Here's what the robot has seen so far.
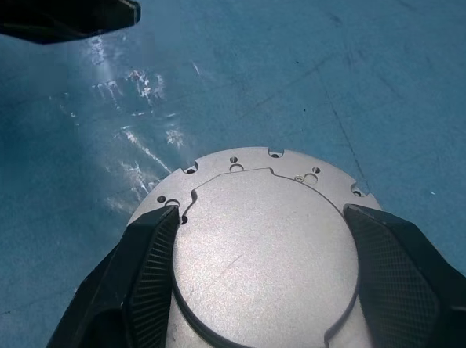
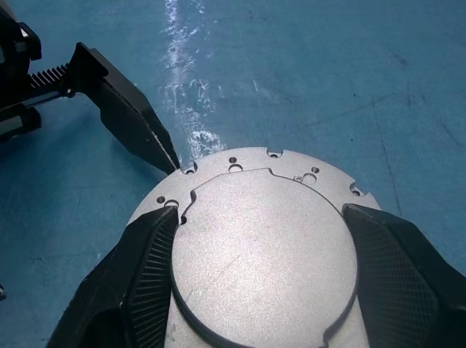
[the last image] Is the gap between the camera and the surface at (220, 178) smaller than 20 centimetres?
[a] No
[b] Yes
[b] Yes
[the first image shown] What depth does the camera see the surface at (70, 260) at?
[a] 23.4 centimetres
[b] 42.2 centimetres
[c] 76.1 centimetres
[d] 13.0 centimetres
[d] 13.0 centimetres
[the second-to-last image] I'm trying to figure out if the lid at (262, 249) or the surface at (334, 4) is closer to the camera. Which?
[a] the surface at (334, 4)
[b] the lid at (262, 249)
[b] the lid at (262, 249)
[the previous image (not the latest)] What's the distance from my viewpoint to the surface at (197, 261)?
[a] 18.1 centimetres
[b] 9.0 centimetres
[b] 9.0 centimetres
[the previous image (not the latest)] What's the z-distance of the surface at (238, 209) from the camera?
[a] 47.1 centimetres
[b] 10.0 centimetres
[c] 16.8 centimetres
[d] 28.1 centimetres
[b] 10.0 centimetres
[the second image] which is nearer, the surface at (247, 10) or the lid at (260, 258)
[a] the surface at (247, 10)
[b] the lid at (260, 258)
[b] the lid at (260, 258)
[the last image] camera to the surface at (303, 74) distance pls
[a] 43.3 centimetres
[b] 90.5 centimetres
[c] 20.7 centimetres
[c] 20.7 centimetres
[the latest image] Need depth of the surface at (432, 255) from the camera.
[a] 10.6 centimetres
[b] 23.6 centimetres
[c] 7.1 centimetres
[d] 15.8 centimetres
[c] 7.1 centimetres
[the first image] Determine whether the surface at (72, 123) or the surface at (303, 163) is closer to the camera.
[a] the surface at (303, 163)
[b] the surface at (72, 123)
[a] the surface at (303, 163)
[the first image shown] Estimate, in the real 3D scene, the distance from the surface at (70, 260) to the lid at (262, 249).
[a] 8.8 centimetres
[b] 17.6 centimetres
[a] 8.8 centimetres
